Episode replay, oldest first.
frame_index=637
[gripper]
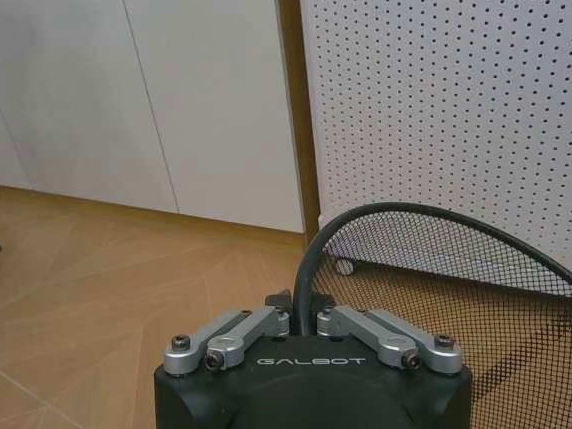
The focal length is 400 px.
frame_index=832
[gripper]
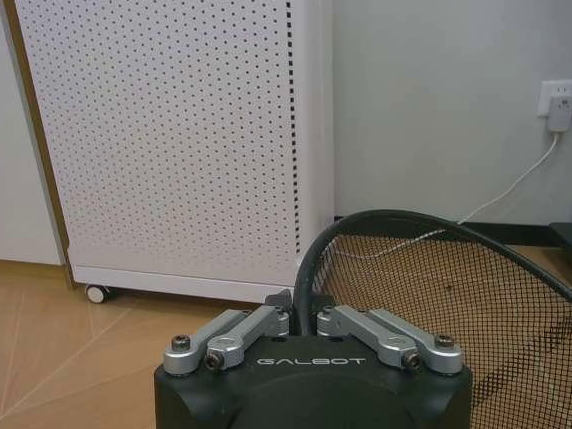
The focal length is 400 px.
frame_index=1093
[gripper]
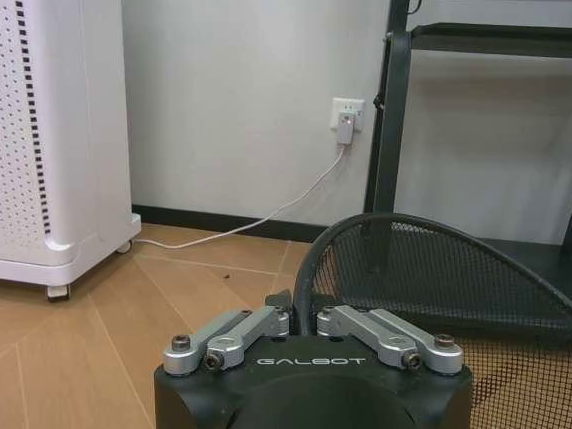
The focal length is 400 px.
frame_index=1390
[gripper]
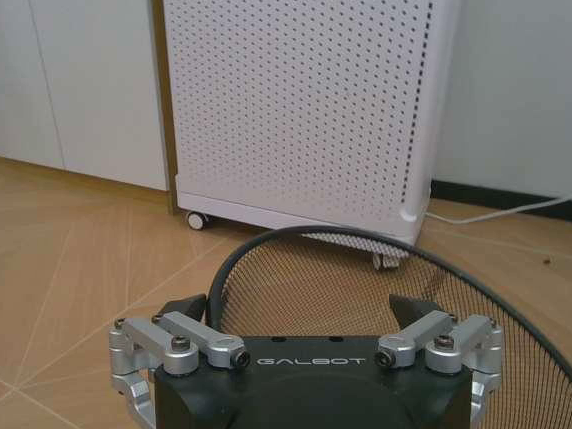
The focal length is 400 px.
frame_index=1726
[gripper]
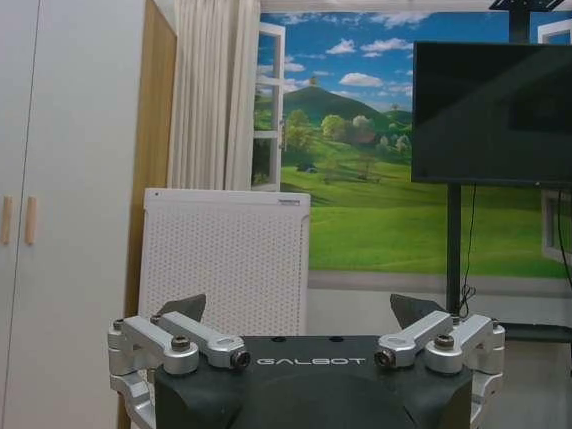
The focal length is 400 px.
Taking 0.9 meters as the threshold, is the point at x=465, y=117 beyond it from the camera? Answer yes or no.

yes

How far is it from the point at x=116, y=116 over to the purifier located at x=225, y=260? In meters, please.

around 0.637 meters

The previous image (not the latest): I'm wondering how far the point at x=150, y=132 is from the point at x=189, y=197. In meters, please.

around 0.191 meters

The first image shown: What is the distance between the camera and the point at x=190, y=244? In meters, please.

around 1.094 meters

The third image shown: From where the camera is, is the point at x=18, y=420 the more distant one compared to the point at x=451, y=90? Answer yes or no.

no

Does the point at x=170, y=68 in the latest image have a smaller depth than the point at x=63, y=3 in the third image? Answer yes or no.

no

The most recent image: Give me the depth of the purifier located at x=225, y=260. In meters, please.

around 1.277 meters

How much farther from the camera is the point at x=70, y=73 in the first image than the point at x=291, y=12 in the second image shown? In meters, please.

0.466 meters

